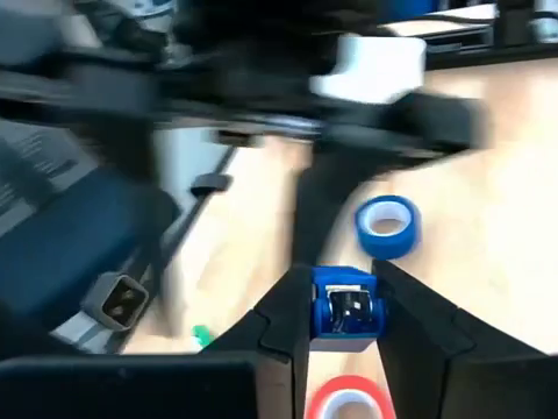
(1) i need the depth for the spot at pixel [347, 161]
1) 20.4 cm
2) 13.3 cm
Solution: 2
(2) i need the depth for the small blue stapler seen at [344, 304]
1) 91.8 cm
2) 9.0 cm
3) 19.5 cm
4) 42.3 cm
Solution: 2
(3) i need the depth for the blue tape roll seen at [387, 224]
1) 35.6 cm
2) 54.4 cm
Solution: 1
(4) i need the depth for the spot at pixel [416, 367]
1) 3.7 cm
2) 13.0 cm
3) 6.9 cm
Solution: 3
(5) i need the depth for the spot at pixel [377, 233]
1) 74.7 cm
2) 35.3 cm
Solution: 2
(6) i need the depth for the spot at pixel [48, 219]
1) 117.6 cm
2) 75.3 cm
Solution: 1
